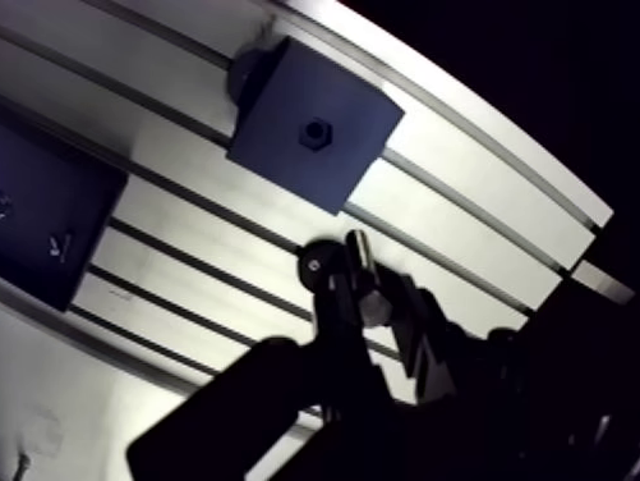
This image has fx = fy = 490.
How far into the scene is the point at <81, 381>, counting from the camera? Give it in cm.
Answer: 42.0
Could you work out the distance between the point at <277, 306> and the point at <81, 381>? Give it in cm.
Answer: 21.1
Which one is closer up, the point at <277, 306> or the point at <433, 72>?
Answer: point at <433, 72>
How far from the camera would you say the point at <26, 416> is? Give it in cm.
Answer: 44.0
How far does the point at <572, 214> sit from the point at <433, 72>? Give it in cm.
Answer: 18.2
